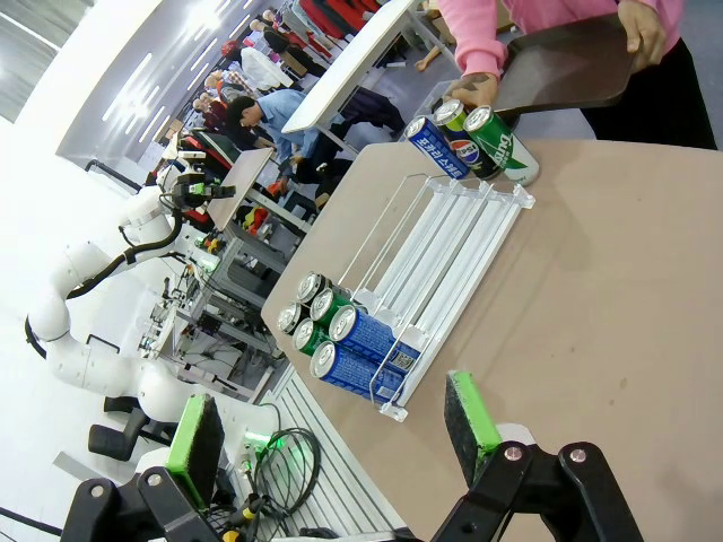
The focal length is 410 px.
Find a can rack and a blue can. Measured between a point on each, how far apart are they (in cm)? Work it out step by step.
Can rack: pixel (441, 262), depth ~ 65.3 cm
Blue can: pixel (425, 136), depth ~ 66.6 cm
Offset across the image ~ 21.8 cm
Depth offset = 66.6 - 65.3 = 1.3 cm
Distance = sqrt(offset across the image**2 + depth offset**2) = sqrt(21.8**2 + 1.3**2) = 21.8 cm
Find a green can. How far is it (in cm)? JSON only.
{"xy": [486, 127], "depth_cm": 53.0}
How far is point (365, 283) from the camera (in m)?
0.812
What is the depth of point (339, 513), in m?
0.746
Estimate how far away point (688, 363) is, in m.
0.302
